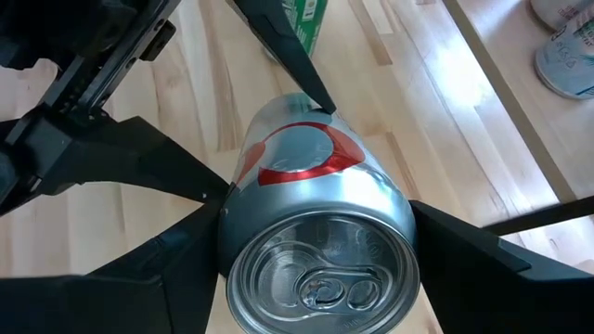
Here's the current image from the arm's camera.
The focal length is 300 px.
From the lens, the spot at pixel (580, 183) is about 199 millimetres away.
Between the spot at pixel (276, 311) and the spot at pixel (121, 240), the one lying at greater depth is the spot at pixel (121, 240).
The distance between the camera and the spot at pixel (380, 86) comes out to 391 millimetres.
The distance from the camera to the spot at pixel (100, 70) is 122 millimetres.
From the lens, the spot at pixel (23, 94) is about 318 millimetres away.
